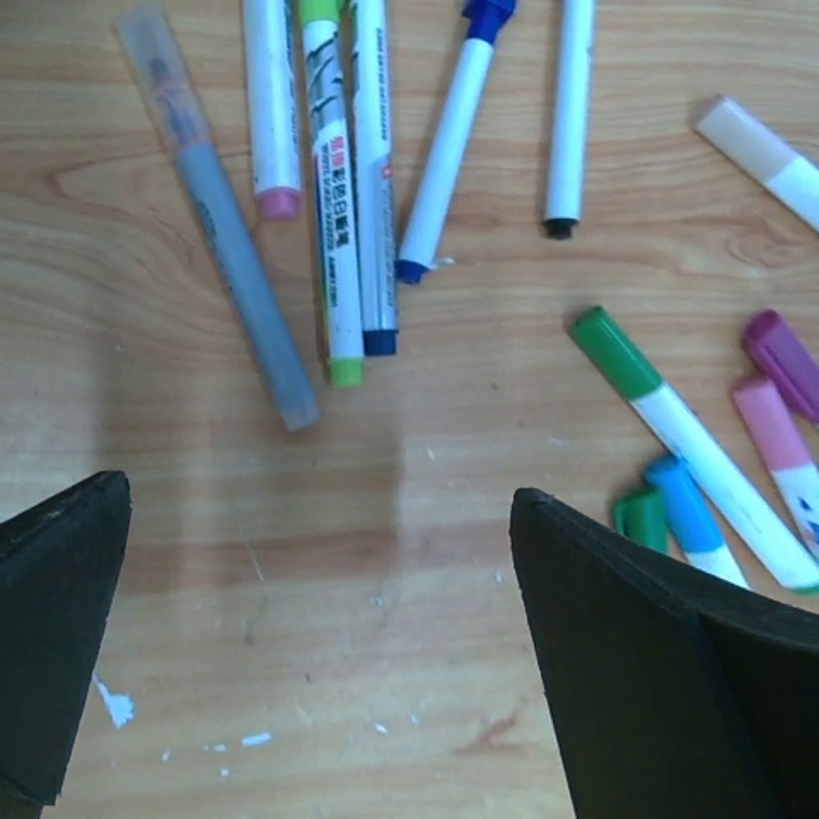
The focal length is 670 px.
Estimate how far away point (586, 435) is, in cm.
21.0
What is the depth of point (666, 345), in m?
0.213
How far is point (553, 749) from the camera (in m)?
0.214
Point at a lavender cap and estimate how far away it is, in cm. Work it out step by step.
Position in the image: (775, 345)
Edge pixels: (775, 383), (809, 357)
Apparent size = √((809 - 775)² + (383 - 357)²) = 43 px
Real size ≈ 1.3 cm
Distance = focal length · real size / apparent size = 670 · 1.3 / 43 = 20.3 cm
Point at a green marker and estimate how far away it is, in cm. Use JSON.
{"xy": [611, 350], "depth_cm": 20.1}
